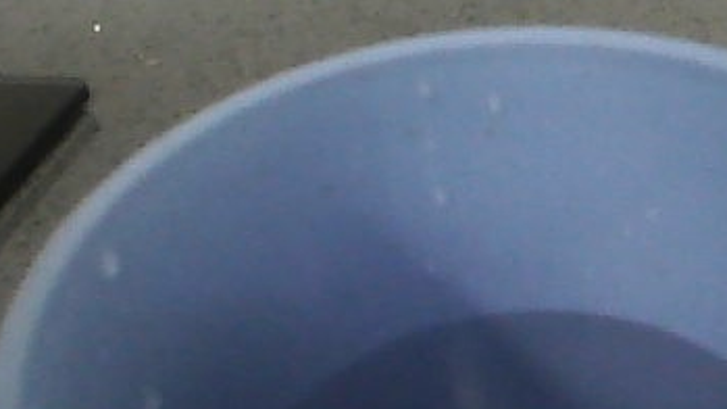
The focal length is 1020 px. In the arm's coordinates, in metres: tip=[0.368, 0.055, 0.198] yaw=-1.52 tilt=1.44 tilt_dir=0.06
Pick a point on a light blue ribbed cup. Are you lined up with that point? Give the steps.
Light blue ribbed cup: pixel (380, 195)
Where the gripper would land if lowered straight down: (494, 399)
Offset right in the picture ≈ -0.011 m
Offset up in the picture ≈ 0.007 m
Picture right, in the arm's axes = (cos(yaw), sin(yaw)) = (cos(-1.52), sin(-1.52)) = (0.051, -0.999)
Picture up, in the arm's axes = (-sin(yaw), cos(yaw)) = (0.999, 0.051)
Move = offset right × picture right + offset up × picture up = -0.011 × (0.051, -0.999) + 0.007 × (0.999, 0.051) = (0.006, 0.011) m
Target = tip + move = (0.368, 0.055) + (0.006, 0.011) = (0.374, 0.066) m
Length of the move = √(0.006² + 0.011²) = 0.013 m
Lined up (within 0.02 m)? 0.013 < 0.02, so yes
